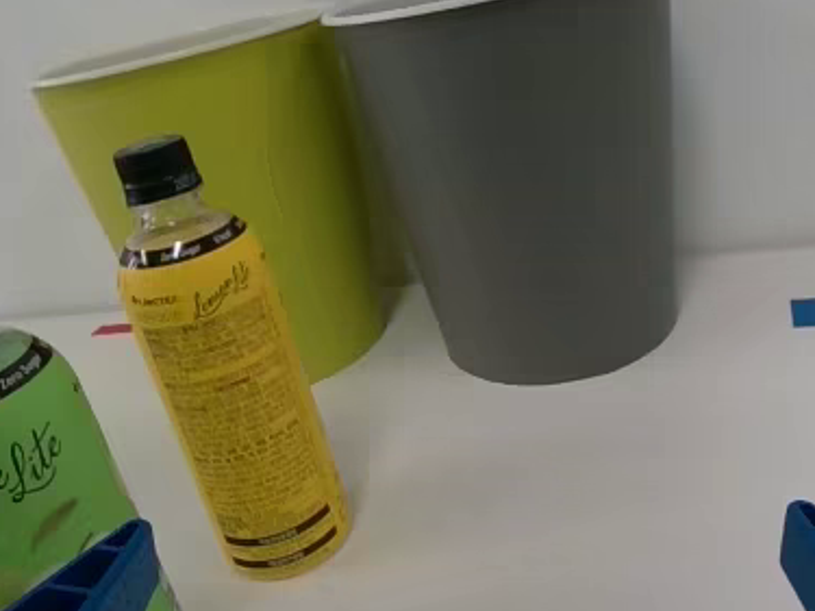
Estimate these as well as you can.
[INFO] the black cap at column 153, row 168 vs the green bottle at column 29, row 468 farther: the black cap
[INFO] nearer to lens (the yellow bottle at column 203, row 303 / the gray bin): the yellow bottle
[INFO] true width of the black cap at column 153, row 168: 0.029 metres
